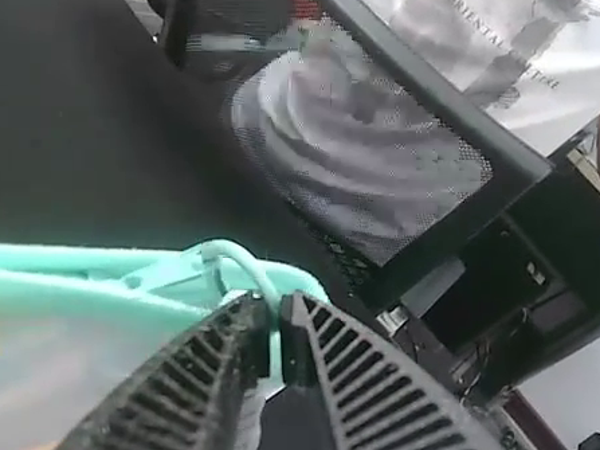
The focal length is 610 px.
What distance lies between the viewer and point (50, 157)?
447mm

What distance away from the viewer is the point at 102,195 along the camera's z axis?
1.483 ft

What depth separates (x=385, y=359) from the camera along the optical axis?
0.355 ft

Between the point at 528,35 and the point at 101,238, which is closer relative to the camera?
the point at 101,238

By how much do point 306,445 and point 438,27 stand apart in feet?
1.452

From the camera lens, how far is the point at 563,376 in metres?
1.429

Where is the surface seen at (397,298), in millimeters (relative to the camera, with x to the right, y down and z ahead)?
(106, 80, 653)

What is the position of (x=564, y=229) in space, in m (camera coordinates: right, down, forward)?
(0.540, 0.008, 1.231)

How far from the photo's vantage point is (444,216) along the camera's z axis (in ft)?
1.898

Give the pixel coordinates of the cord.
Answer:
(253, 272)

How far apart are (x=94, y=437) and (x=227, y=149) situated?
507 millimetres

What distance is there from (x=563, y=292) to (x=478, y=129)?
0.919 m

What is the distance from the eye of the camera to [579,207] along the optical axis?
120.2 centimetres

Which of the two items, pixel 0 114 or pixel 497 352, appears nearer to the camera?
pixel 0 114

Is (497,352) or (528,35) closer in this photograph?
(528,35)

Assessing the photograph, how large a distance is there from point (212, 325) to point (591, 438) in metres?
1.506

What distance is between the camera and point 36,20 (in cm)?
54.4

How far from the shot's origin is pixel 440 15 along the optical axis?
631mm
